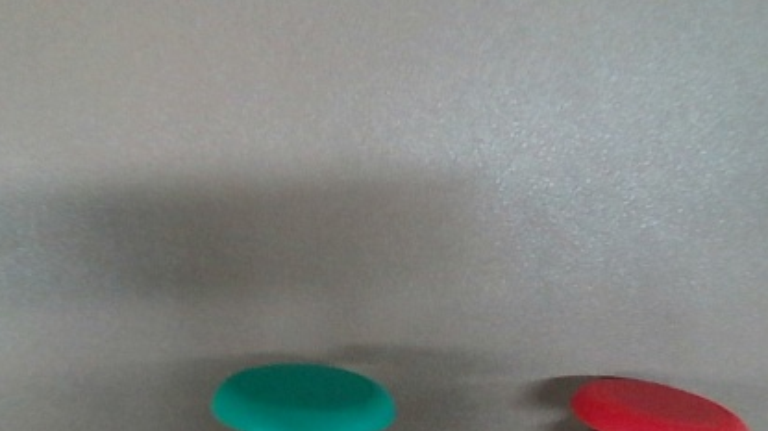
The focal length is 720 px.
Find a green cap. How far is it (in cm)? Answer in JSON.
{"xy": [302, 413], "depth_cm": 15.0}
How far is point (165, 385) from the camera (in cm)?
18.7
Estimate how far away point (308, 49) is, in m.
0.171
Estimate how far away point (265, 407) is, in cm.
15.1
